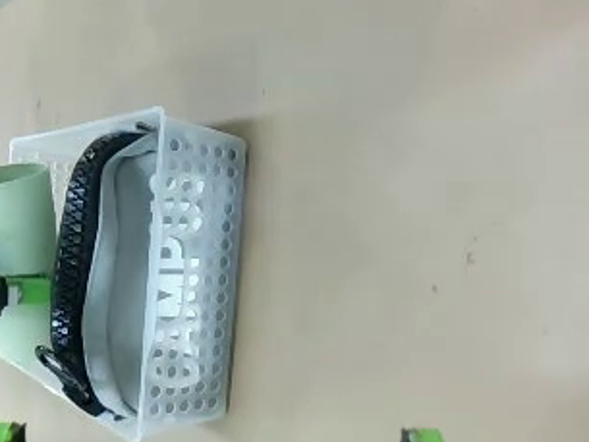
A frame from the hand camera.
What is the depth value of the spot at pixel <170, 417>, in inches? approximately 17.1 in
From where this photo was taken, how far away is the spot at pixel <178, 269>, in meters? approximately 0.440 m
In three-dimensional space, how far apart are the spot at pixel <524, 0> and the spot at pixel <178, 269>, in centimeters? approximately 26.1 cm
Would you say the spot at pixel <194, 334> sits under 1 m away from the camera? yes
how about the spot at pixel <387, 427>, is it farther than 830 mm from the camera no
